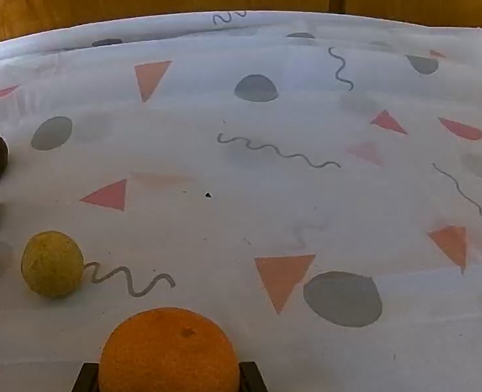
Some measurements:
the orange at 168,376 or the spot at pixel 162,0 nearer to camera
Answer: The orange at 168,376.
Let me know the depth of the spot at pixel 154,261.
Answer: Close to 15.7 cm.
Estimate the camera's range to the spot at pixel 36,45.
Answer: 35.7 cm.
